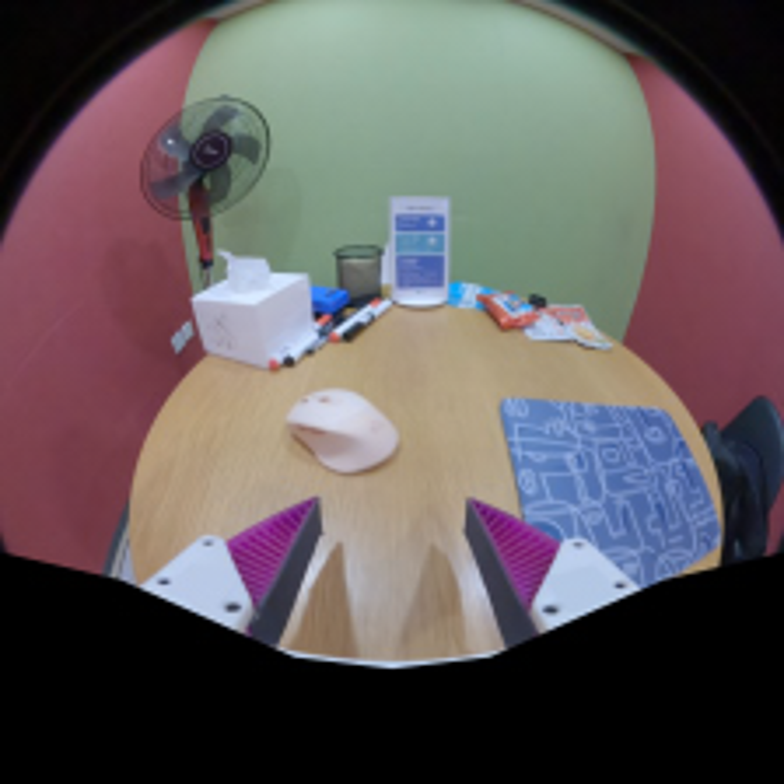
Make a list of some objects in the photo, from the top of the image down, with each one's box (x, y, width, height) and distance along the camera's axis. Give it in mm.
- white sign stand: [388, 196, 64, 112], 460 mm
- black mesh pen holder: [336, 245, 46, 63], 493 mm
- white tissue box: [192, 273, 123, 95], 345 mm
- blue snack packet: [448, 280, 49, 32], 587 mm
- blue box: [312, 287, 38, 28], 468 mm
- red snack packet: [476, 290, 63, 39], 493 mm
- marker pen: [329, 301, 53, 42], 429 mm
- marker pen: [343, 301, 49, 42], 499 mm
- marker pen: [315, 315, 17, 21], 452 mm
- marker pen: [284, 336, 34, 32], 381 mm
- pink computer mouse: [287, 388, 112, 84], 248 mm

